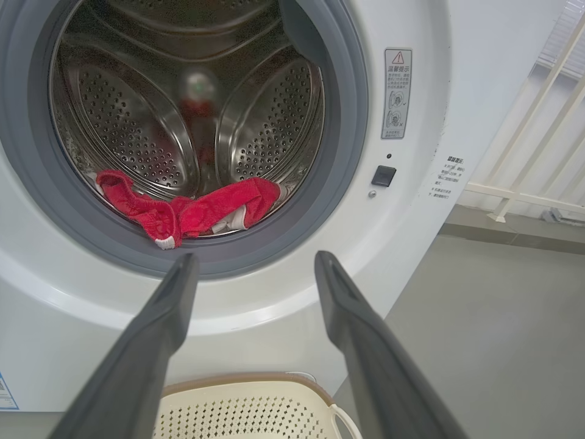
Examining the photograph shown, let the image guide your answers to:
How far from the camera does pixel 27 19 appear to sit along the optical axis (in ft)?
0.587

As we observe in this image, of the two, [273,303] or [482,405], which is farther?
[482,405]

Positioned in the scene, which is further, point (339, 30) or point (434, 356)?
point (434, 356)

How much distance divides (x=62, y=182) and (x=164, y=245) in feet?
0.420

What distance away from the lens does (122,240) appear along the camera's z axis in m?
0.311

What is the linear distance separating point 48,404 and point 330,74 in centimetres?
58.9

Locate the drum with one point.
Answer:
(134, 122)

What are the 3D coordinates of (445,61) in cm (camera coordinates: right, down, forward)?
(13.1, -13.6, 26.8)

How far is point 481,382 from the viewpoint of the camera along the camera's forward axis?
0.730 m

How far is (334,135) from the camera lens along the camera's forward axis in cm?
30.4

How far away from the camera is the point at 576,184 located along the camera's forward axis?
53.73 inches

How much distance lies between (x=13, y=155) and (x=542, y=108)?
1.513 meters

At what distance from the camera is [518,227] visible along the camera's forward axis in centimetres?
135.0

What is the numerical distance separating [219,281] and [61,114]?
10.07 inches

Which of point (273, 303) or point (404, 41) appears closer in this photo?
point (404, 41)

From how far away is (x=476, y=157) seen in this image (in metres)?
0.329

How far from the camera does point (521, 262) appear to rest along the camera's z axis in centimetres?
126.4

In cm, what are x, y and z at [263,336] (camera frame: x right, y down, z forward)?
(-4.1, 16.4, 41.7)
